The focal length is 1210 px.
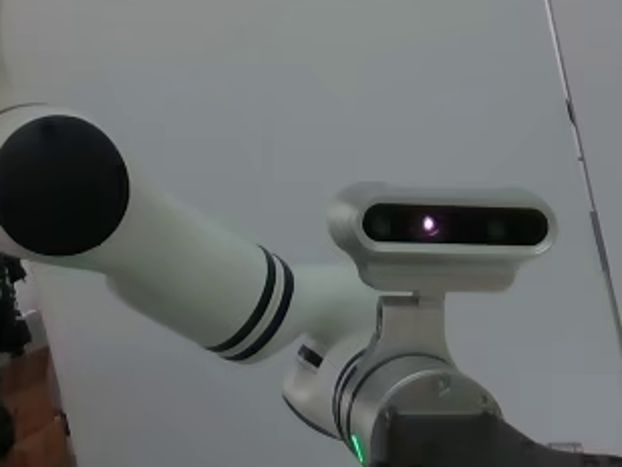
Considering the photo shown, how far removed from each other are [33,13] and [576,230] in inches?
16.56

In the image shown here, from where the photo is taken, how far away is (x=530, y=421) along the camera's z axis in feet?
2.893

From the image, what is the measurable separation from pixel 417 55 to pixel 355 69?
0.151 feet

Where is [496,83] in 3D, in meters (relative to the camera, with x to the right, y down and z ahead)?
(0.133, -0.108, 0.866)

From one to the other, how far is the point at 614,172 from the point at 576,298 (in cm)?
9.5

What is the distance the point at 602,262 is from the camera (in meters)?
0.870

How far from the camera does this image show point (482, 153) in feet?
2.859

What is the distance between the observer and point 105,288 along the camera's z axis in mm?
892

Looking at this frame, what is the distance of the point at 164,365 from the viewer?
89.7cm

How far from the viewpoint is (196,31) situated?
2.893 feet

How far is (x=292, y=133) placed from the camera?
88.2 cm

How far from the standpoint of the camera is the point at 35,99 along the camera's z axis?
88.6 cm

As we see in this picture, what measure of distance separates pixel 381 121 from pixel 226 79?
0.116 m

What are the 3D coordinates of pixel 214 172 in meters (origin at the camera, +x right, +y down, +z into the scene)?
(-0.070, -0.045, 0.890)

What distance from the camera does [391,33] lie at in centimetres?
86.9

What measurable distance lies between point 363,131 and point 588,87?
16.4 centimetres

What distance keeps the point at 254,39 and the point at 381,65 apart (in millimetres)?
93

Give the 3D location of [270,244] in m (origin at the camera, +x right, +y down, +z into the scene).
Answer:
(-0.029, 0.008, 0.890)
